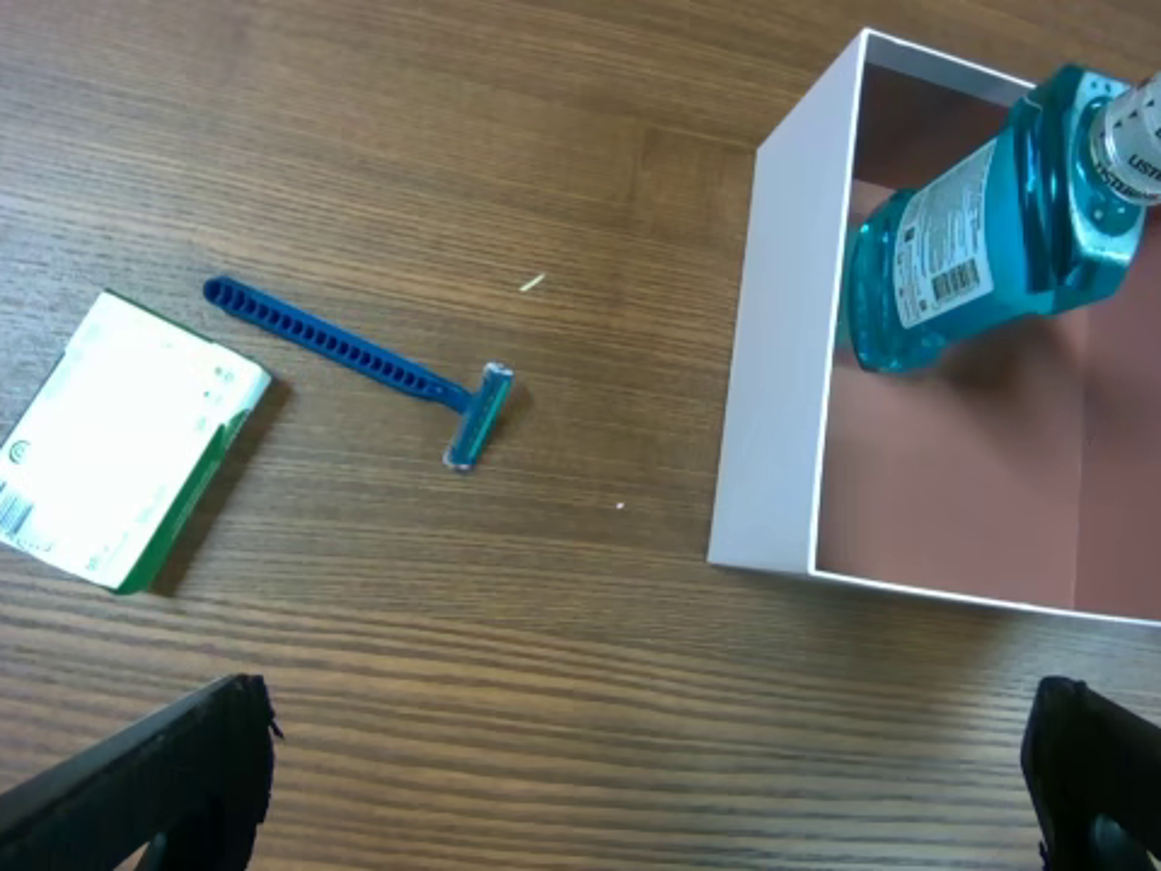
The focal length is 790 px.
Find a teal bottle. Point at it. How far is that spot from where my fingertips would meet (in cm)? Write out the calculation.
Where the fingertips would meet: pixel (642, 715), depth ≈ 9.5 cm
Teal bottle: pixel (985, 250), depth ≈ 26.4 cm
Ahead = object depth − fingertip depth = 26.4 − 9.5 = 16.9 cm
Right of the fingertips ≈ 11.4 cm
Down from the fingertips ≈ -9.7 cm
Total distance = √(ahead² + right² + down²) = √(16.9² + 11.4² + (-9.7)²) = 22.6 cm
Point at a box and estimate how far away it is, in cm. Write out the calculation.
Pixel: (88, 487)
Opposite edges: (46, 560), (183, 327)
Size in pixels = √((183 − 46)² + (560 − 327)²) = 270 px
Physical size ≈ 8.5 cm
Distance from the camera = focal length × physical size / size in pixels = 790 × 8.5 / 270 = 24.9 cm
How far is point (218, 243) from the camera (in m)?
0.29
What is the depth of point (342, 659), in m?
0.29
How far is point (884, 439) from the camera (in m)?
0.35
